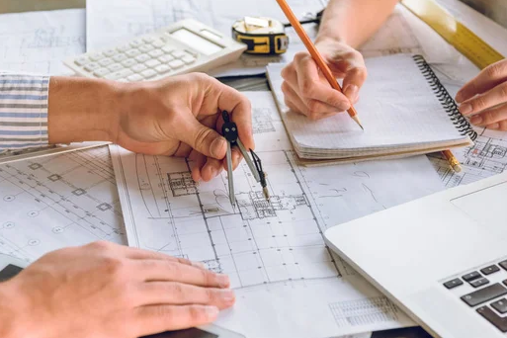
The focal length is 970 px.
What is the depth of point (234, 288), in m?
0.802
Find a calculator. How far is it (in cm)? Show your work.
Position in the image: (161, 54)
Endpoints: (68, 66), (244, 44)
Size in the image = sqrt((244 - 68)^2 + (66 - 44)^2) = 177 px
Real size: about 19.6 cm
Distance = focal length * real size / size in the image = 970 * 19.6 / 177 = 107.4 cm
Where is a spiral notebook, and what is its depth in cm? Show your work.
Position in the image: (383, 116)
Endpoints: (285, 126), (457, 108)
Size in the image = sqrt((457 - 285)^2 + (126 - 108)^2) = 173 px
Real size: about 17.4 cm
Distance = focal length * real size / size in the image = 970 * 17.4 / 173 = 97.6 cm
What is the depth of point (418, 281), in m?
0.792
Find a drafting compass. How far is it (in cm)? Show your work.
Position in the image: (247, 156)
Endpoints: (223, 111), (266, 199)
Size in the image = sqrt((266 - 223)^2 + (199 - 111)^2) = 98 px
Real size: about 9.2 cm
Distance = focal length * real size / size in the image = 970 * 9.2 / 98 = 91.1 cm
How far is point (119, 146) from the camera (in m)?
0.957
